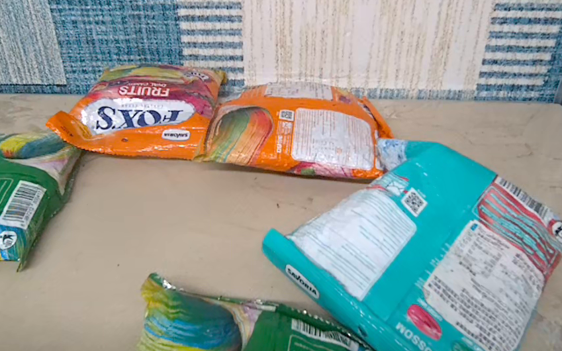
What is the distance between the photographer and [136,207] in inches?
13.12

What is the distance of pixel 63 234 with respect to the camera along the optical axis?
12.27 inches

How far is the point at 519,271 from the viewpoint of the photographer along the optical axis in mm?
246

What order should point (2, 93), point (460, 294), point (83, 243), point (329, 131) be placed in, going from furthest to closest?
point (2, 93)
point (329, 131)
point (83, 243)
point (460, 294)

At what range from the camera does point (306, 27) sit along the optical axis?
46.8 centimetres

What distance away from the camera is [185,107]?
39.4 centimetres

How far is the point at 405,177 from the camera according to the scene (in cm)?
26.8

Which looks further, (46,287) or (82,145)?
(82,145)

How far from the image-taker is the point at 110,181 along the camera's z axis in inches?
14.07

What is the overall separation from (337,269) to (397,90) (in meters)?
0.311

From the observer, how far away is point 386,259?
24.2 centimetres

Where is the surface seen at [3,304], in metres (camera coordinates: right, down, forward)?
(-0.165, 0.071, 0.266)

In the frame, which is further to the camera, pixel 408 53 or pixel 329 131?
pixel 408 53

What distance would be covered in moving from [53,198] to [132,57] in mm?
223

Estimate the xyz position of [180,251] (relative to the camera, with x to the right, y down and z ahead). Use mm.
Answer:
(-67, 47, 299)

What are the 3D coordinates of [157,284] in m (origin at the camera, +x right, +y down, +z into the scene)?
(-0.067, 0.054, 0.244)

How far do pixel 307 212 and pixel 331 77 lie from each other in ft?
0.697

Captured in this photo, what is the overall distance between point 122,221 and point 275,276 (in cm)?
12.0

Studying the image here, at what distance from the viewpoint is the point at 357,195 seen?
0.269 meters

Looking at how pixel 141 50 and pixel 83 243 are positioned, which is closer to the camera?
pixel 83 243

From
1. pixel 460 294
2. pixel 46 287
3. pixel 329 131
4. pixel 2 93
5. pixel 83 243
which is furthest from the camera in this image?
pixel 2 93

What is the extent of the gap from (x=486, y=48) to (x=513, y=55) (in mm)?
30

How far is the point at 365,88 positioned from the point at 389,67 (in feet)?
0.112
